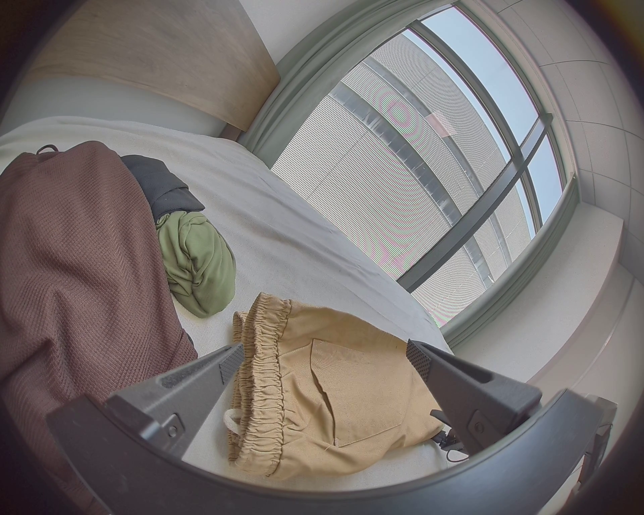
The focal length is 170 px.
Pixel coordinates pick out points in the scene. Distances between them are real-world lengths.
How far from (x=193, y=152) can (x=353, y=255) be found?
72.6 centimetres

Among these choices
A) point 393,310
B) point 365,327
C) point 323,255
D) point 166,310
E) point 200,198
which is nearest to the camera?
point 166,310

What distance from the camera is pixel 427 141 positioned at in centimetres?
93.2

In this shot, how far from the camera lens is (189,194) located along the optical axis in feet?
0.656

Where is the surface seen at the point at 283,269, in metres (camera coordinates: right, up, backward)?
(-0.071, -0.021, -0.323)

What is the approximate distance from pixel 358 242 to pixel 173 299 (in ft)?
4.011

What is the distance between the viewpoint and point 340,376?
0.181 m

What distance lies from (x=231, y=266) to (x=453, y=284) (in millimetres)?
1726

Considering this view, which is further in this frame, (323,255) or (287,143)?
(287,143)

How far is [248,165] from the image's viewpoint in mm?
659

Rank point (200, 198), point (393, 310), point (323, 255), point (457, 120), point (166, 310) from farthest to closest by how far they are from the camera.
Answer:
point (457, 120), point (393, 310), point (323, 255), point (200, 198), point (166, 310)

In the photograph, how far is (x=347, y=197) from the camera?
3.737 ft

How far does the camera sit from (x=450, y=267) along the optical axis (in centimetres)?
125.4

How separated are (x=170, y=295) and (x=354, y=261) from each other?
67.5 centimetres

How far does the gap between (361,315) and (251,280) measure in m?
0.277

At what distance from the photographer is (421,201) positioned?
1131 mm

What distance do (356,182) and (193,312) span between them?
3.794ft

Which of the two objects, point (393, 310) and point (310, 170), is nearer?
point (393, 310)

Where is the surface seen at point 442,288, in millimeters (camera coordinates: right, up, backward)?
(1070, -270, -1337)

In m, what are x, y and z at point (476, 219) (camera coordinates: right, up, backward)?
(1.215, 0.309, -1.074)

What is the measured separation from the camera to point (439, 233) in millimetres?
1239

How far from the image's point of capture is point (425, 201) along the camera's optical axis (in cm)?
112.9

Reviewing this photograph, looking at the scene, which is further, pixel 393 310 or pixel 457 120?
pixel 457 120
